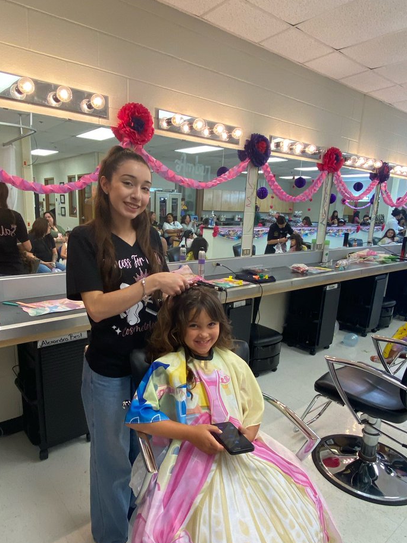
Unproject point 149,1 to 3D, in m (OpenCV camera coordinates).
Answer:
(-0.37, -1.79, 2.53)

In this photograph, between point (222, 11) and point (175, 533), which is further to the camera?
point (222, 11)

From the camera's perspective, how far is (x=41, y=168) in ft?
7.24

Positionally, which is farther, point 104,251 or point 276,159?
point 276,159

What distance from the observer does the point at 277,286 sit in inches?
120

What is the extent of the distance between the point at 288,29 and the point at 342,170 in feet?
6.68

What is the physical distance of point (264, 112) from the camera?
3.50 metres

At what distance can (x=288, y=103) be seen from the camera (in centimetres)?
371

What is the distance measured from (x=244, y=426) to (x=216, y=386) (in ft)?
0.57

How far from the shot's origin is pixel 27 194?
2157mm

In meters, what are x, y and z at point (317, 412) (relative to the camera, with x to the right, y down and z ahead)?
(0.83, 1.04, 2.63)

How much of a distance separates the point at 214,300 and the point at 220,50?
2563 mm

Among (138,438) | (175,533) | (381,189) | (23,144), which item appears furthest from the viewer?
(381,189)

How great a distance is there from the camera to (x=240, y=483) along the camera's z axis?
1030 mm

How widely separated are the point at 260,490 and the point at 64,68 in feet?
7.90

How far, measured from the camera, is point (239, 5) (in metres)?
2.66

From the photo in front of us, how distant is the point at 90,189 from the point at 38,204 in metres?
0.33

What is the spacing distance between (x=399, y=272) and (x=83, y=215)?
4.56 m

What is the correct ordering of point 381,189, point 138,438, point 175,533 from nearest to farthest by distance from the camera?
point 175,533 < point 138,438 < point 381,189

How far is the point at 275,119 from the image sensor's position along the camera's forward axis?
3.61 meters

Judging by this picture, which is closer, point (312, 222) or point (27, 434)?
point (27, 434)

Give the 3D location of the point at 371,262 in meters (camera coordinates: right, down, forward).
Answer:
(2.00, -0.08, 4.47)

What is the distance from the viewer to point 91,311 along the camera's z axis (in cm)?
109
